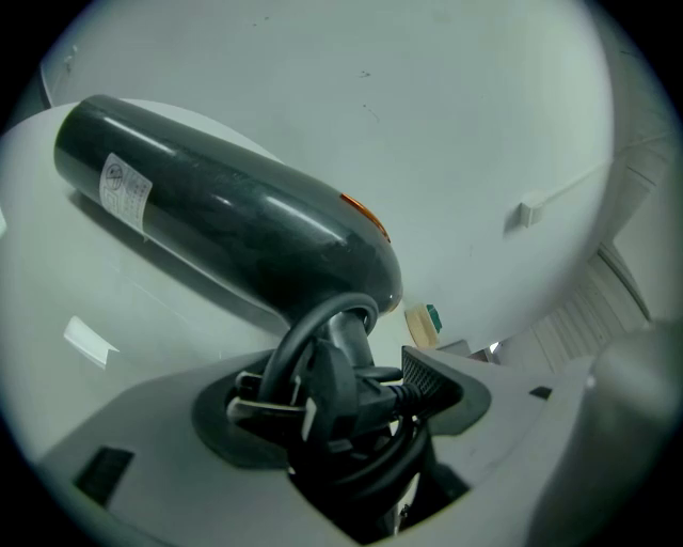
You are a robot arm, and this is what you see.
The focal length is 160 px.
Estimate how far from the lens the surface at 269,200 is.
8.6 cm
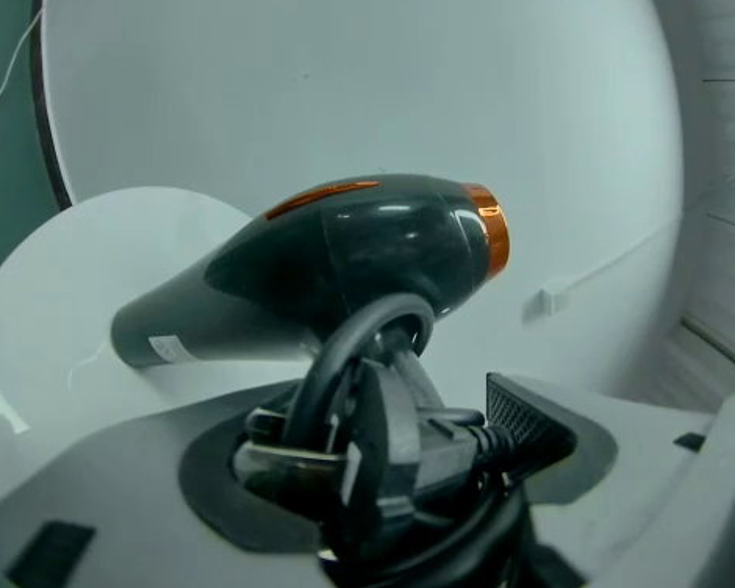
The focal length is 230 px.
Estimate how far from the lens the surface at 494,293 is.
61.0 cm
